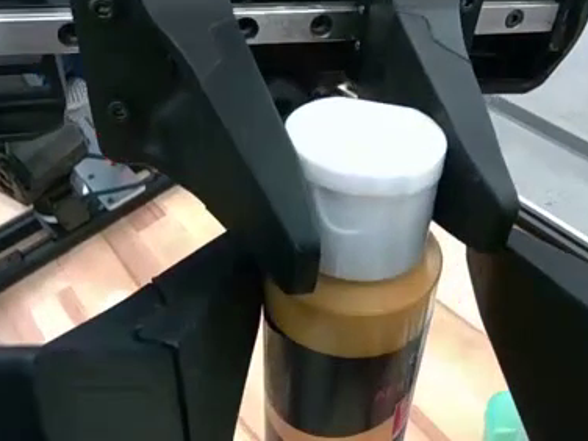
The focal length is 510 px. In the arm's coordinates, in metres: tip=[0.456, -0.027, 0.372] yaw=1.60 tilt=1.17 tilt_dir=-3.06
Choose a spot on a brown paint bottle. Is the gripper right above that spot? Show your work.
Brown paint bottle: pixel (357, 271)
Where the gripper would land: (379, 242)
Offset right in the image ≈ -0.004 m
Offset up in the image ≈ -0.021 m
Image right, in the arm's axes = (cos(yaw), sin(yaw)) = (cos(1.60), sin(1.60)) = (-0.029, 1.000)
Image up, in the arm's axes = (-sin(yaw), cos(yaw)) = (-1.000, -0.029)
Move = offset right × image right + offset up × image up = -0.004 × (-0.029, 1.000) + (-0.021) × (-1.000, -0.029) = (0.021, -0.003) m
New position = tip + move = (0.456, -0.027) + (0.021, -0.003) = (0.477, -0.030) m
Length of the move = √(0.021² + (-0.003)²) = 0.021 m
Lined up (within 0.02 m)? 0.021 ≥ 0.02, so no
